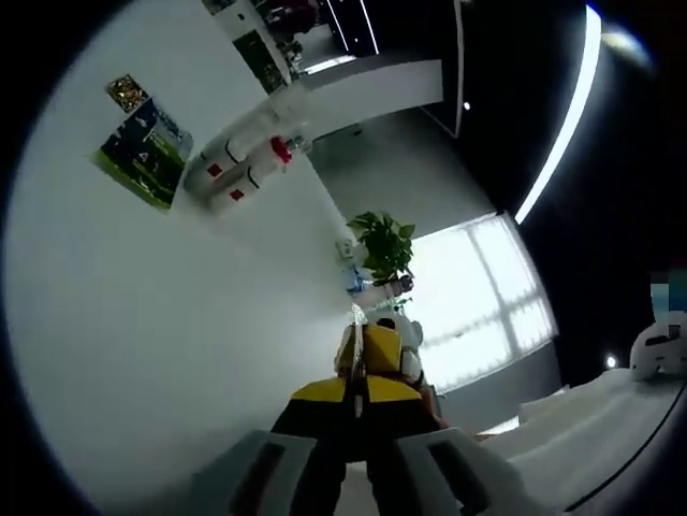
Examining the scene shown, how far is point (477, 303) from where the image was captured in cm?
226.1

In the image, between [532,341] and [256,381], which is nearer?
[256,381]

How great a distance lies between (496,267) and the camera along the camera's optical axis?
2.311 m

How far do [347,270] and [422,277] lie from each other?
1.687m

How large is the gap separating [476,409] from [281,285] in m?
2.609

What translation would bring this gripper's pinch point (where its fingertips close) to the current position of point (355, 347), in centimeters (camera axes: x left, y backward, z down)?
(-0.4, 0.2, -0.8)

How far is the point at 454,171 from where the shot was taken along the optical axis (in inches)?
106.56

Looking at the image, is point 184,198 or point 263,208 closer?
point 184,198

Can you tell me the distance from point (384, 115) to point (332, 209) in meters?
3.093

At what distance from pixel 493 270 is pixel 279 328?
103.81 inches

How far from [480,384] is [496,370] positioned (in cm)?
24.3

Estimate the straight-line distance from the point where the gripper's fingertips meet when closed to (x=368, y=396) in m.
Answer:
0.036

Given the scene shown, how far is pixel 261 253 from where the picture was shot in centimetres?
37.4

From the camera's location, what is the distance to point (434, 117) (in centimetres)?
292.1

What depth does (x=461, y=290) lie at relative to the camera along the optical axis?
234.4cm

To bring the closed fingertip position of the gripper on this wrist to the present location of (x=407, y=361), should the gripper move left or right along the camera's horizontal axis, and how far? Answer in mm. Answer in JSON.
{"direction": "right", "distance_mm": 47}

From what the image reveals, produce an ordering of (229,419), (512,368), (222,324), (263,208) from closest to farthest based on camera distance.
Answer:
(229,419) → (222,324) → (263,208) → (512,368)

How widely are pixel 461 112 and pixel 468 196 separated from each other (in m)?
1.200

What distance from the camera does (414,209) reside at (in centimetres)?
267.8

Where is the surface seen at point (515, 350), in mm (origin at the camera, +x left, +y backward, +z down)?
(-1856, -2005, 898)

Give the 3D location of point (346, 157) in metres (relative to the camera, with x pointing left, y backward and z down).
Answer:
(0.118, -3.080, -1.716)

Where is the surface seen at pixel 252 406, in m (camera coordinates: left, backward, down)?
(0.119, -0.214, 0.158)

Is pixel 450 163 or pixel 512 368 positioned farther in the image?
pixel 450 163

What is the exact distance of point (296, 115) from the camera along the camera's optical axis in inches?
8.69

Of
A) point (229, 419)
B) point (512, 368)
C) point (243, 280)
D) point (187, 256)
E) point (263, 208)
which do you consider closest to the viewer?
point (229, 419)

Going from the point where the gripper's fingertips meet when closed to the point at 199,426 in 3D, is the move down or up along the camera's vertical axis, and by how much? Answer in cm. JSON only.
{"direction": "down", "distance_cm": 8.8}

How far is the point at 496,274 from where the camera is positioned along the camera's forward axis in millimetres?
2289
